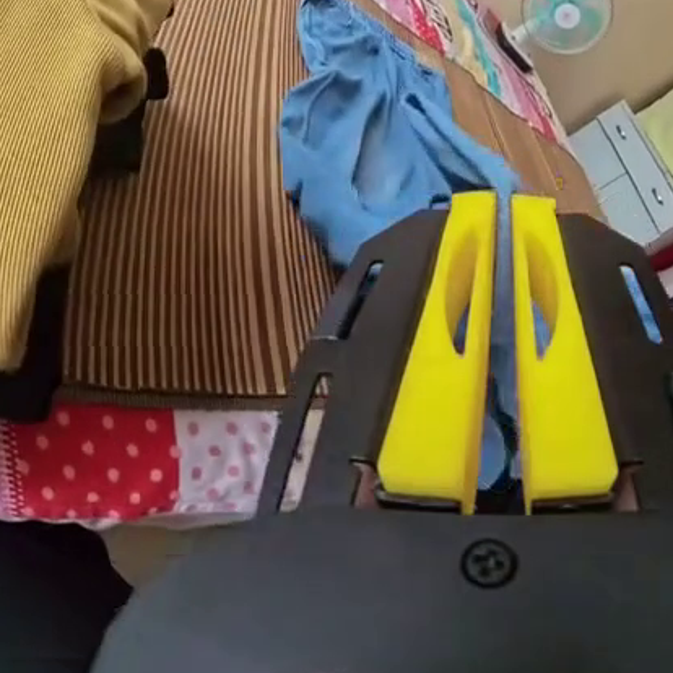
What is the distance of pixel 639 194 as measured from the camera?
2.401m

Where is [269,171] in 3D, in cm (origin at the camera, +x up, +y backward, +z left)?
(19.6, -55.8, 9.1)

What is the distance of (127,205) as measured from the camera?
16.64 inches

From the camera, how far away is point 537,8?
5.191ft

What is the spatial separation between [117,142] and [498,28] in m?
2.147

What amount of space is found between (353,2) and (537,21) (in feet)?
4.357

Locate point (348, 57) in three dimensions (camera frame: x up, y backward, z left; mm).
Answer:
(503, -756, 7)

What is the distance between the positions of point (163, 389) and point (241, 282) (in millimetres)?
141

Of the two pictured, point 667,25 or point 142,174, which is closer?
point 142,174

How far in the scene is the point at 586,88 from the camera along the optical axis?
2.399m

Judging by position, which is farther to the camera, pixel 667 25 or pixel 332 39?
pixel 667 25

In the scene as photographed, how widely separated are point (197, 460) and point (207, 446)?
0.050 ft

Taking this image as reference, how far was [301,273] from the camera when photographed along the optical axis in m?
0.537

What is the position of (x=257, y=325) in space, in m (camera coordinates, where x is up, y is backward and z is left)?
(0.009, -0.474, 0.079)

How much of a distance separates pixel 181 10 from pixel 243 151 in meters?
0.234

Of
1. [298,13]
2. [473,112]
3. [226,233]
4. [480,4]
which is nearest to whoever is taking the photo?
[226,233]

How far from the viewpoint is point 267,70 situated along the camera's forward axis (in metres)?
0.612

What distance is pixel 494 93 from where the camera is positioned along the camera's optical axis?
133.3 centimetres

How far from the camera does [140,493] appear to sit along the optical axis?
37.2 cm

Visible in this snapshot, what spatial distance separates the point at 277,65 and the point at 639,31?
268.6cm

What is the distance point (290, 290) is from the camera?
516 mm

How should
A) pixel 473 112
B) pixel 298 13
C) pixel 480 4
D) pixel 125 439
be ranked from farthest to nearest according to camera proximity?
pixel 480 4 > pixel 473 112 > pixel 298 13 > pixel 125 439

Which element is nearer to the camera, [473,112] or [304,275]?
[304,275]
